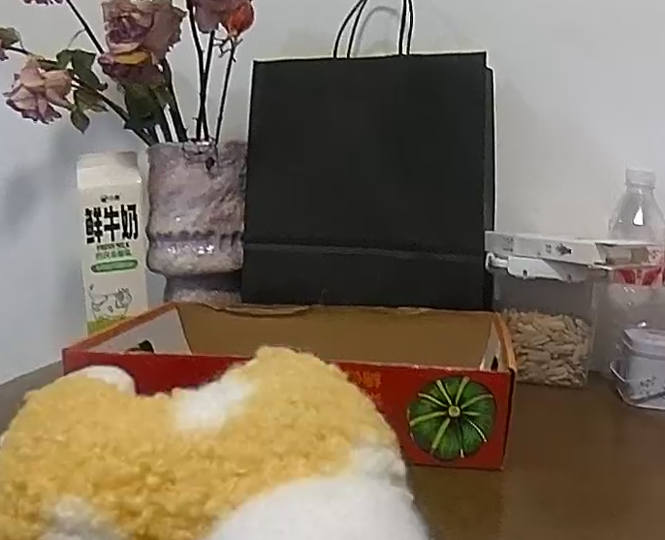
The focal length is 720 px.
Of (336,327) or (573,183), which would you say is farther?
(573,183)

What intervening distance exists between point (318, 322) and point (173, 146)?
25.0cm

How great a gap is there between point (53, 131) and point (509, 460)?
2.561ft

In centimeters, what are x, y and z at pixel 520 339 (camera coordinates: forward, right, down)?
(68.5, 18.2, 6.4)

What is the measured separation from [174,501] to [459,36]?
2.422ft

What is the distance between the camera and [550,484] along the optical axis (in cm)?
43.8

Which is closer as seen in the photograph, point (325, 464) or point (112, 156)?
point (325, 464)

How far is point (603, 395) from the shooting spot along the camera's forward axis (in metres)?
0.65

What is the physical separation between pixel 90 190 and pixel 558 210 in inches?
19.78

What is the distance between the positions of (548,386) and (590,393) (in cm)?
4.3

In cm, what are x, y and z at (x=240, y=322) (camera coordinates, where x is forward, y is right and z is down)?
(71.3, -9.1, 5.1)

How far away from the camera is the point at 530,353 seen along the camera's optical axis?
2.243 feet

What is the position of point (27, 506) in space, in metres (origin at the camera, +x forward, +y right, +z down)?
(0.133, -0.063, 0.046)

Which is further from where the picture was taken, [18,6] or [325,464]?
[18,6]

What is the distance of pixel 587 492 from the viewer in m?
0.42

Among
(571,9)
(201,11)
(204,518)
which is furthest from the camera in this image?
(571,9)

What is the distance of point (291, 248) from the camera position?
745mm

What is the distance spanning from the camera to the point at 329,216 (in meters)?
0.73

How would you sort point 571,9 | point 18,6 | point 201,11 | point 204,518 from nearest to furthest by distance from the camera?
point 204,518 < point 201,11 < point 571,9 < point 18,6

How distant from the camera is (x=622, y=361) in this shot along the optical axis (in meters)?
0.65

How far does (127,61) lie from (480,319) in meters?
0.42

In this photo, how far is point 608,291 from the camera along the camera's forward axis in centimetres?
69.1

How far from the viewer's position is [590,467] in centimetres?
46.9
